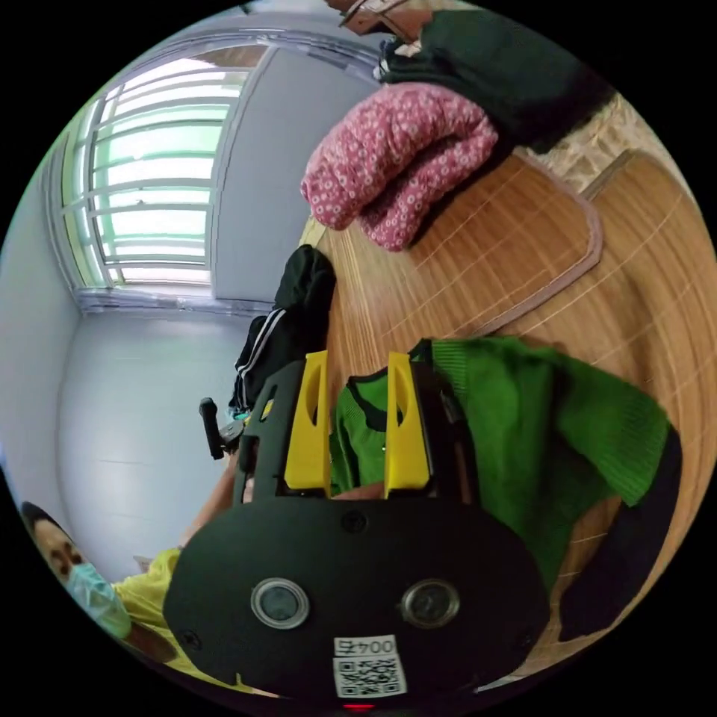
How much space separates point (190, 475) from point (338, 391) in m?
2.24

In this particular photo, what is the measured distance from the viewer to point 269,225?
1.60m

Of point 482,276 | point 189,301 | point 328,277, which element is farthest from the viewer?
point 189,301

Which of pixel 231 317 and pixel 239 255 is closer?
pixel 239 255

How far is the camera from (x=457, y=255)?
0.28m

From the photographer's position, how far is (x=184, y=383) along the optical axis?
1.99m

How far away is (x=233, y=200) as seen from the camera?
4.139ft

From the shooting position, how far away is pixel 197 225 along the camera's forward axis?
1474 mm

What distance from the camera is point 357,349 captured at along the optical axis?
0.51 m

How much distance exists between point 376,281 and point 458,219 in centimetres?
22.7

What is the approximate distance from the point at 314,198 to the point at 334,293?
15.49 inches

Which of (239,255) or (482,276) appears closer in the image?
(482,276)

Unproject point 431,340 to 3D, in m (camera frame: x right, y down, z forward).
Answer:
(0.119, -0.037, 0.313)

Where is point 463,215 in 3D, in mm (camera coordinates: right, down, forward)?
(172, -236, 257)

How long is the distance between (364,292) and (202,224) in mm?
2228

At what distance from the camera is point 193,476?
1600 mm

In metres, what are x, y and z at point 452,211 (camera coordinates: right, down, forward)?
(0.163, -0.255, 0.274)

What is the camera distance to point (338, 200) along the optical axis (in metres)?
0.25

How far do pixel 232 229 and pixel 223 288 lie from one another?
927 mm

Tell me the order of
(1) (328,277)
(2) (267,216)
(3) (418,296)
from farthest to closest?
(2) (267,216)
(1) (328,277)
(3) (418,296)

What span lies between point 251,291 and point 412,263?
8.656 ft

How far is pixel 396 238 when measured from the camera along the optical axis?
327 millimetres
